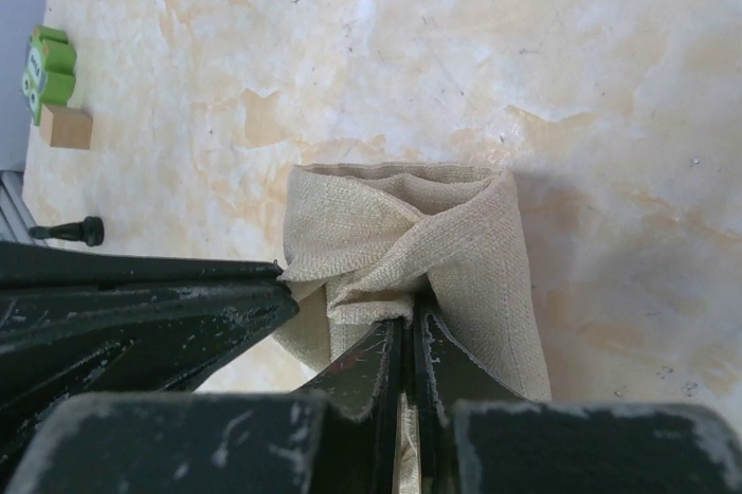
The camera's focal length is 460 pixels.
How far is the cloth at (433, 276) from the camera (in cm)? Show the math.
Actual size: about 6.6 cm
Edge pixels: (287, 263), (529, 285)
Size in pixels = sqrt((529 - 287)^2 + (285 - 263)^2) = 243 px
Depth = focal length * actual size / size in pixels = 460 * 6.6 / 243 = 12.5 cm
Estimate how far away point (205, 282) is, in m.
0.105
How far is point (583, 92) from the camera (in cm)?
13.7
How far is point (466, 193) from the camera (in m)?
0.131
